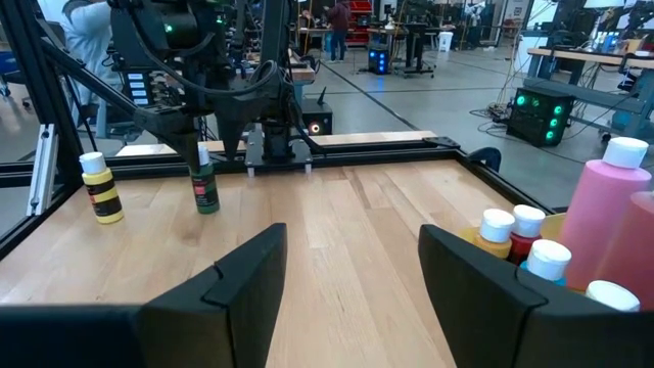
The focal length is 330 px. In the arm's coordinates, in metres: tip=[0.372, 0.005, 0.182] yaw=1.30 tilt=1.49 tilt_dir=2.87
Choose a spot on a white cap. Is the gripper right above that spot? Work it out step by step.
White cap: at (625, 152)
Where the gripper would land: below the image
Gap right in the image ≈ 0.266 m
Gap up in the image ≈ 0.194 m
Image right, in the arm's axes = (cos(yaw), sin(yaw)) = (cos(1.30), sin(1.30)) = (0.267, 0.964)
Image up, in the arm's axes = (-sin(yaw), cos(yaw)) = (-0.964, 0.267)
Move = gap right · image right + gap up · image up = 0.266 · (0.267, 0.964) + 0.194 · (-0.964, 0.267) = (-0.116, 0.308) m
Target = tip + move = (0.372, 0.005) + (-0.116, 0.308) = (0.256, 0.313) m
Distance to move = √((-0.116)² + 0.308²) = 0.329 m
Lined up (within 0.02 m)? 0.329 ≥ 0.02, so no
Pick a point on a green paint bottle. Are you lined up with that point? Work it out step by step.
Green paint bottle: at (202, 178)
Where the gripper would land: below the image
Gap right in the image ≈ -0.188 m
Gap up in the image ≈ 0.340 m
Image right, in the arm's axes = (cos(yaw), sin(yaw)) = (cos(1.30), sin(1.30)) = (0.267, 0.964)
Image up, in the arm's axes = (-sin(yaw), cos(yaw)) = (-0.964, 0.267)
Move = gap right · image right + gap up · image up = -0.188 · (0.267, 0.964) + 0.340 · (-0.964, 0.267) = (-0.378, -0.090) m
Target = tip + move = (0.372, 0.005) + (-0.378, -0.090) = (-0.006, -0.085) m
Distance to move = √((-0.378)² + (-0.090)²) = 0.389 m
Lined up (within 0.02 m)? 0.389 ≥ 0.02, so no
